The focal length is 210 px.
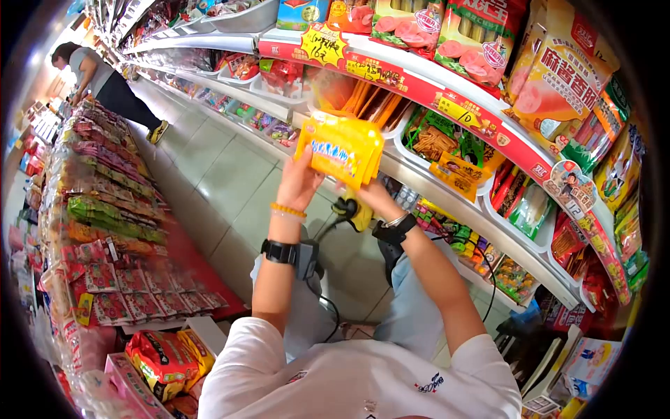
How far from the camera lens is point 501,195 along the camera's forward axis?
1.235ft

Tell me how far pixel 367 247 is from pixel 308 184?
1.862ft

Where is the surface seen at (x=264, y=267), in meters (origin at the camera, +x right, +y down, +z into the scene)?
(-0.115, 0.111, 0.355)

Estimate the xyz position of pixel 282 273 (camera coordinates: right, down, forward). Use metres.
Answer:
(-0.082, 0.120, 0.352)

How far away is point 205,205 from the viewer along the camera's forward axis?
3.481 ft

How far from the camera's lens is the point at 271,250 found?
0.352 metres

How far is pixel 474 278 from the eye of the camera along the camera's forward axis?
0.656m

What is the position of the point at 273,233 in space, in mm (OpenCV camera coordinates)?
(-96, 50, 357)

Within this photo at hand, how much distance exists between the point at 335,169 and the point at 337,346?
1.176 feet

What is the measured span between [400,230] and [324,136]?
0.680ft

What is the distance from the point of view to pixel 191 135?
4.041 feet

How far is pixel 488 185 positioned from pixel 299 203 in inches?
15.51

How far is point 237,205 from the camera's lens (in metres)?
1.081

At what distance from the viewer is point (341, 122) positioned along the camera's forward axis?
12.54 inches

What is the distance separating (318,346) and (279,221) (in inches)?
11.52

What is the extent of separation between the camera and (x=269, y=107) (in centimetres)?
63.0

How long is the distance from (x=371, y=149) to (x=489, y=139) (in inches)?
7.02

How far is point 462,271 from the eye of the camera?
68.2cm
